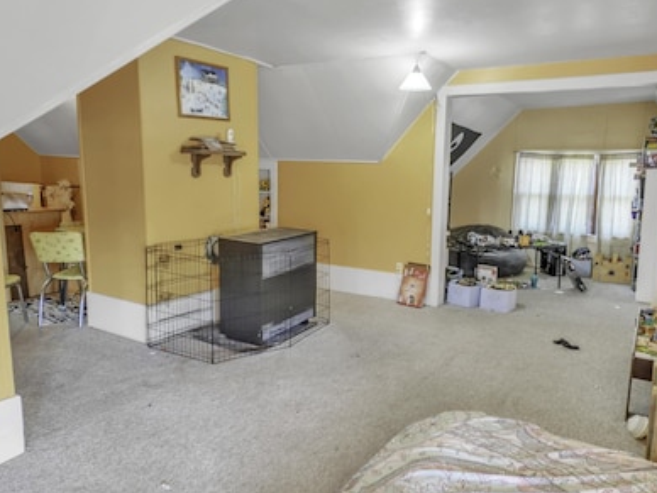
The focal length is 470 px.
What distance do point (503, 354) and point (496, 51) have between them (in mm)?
2431

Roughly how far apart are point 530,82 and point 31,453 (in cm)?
442

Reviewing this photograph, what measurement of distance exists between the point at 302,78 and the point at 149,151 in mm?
1724

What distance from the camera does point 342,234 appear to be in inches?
221

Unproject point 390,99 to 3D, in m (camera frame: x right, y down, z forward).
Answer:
(0.61, -1.40, 4.45)

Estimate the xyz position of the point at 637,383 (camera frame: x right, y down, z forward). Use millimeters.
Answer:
(2091, 926, 2997)

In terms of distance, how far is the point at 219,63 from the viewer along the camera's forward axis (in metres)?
4.09

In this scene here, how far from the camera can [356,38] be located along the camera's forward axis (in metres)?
3.59

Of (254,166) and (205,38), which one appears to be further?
(254,166)

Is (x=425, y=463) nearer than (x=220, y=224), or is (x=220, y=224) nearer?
(x=425, y=463)

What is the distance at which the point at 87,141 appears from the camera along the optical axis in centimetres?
408

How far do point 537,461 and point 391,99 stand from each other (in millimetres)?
3571

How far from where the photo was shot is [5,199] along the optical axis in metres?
4.75

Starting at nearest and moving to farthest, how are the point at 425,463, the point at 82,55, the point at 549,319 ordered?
1. the point at 425,463
2. the point at 82,55
3. the point at 549,319

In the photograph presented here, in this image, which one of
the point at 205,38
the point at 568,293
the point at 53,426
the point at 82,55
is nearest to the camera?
the point at 82,55

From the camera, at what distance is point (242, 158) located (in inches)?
172

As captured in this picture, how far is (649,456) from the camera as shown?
6.30ft

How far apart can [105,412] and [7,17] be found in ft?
6.66

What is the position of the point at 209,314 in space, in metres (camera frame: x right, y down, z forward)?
(-1.02, 0.60, 4.31)

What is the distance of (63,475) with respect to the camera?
7.50 feet

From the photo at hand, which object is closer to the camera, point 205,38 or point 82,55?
point 82,55

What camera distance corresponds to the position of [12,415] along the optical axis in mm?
2446

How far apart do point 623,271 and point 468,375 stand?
168 inches
